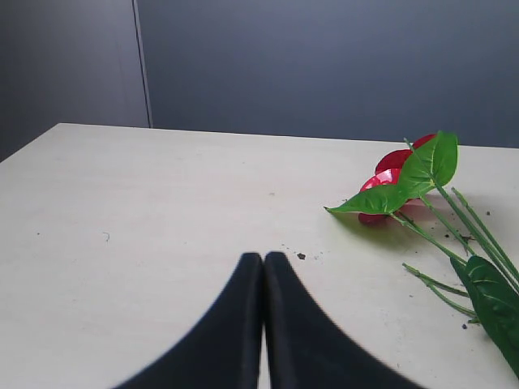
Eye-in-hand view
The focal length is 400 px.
required lateral move for the flower at (388, 169) - right
forward gap from the gripper tips along the gripper's pointing direction to the flower at (388, 169) - 36.0 cm
